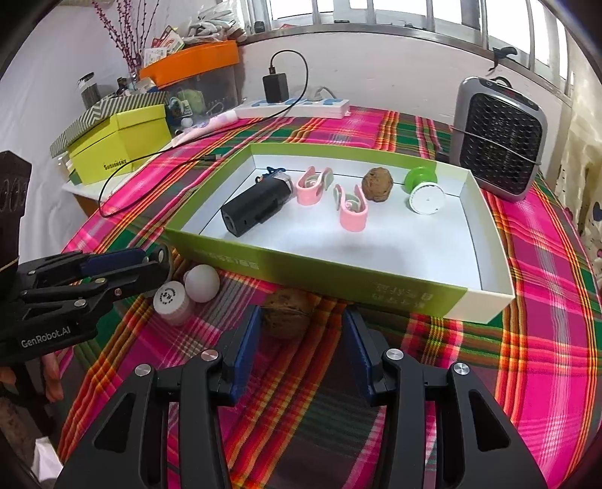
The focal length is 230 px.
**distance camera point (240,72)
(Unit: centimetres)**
Approximately 51.6 centimetres.

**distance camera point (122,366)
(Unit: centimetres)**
Approximately 11.8 centimetres.

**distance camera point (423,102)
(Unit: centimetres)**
Approximately 40.7 centimetres.

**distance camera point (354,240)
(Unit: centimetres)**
Approximately 17.3 centimetres.

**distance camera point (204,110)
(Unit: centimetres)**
Approximately 48.2 centimetres.

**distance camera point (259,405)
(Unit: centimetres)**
Approximately 10.5 centimetres.

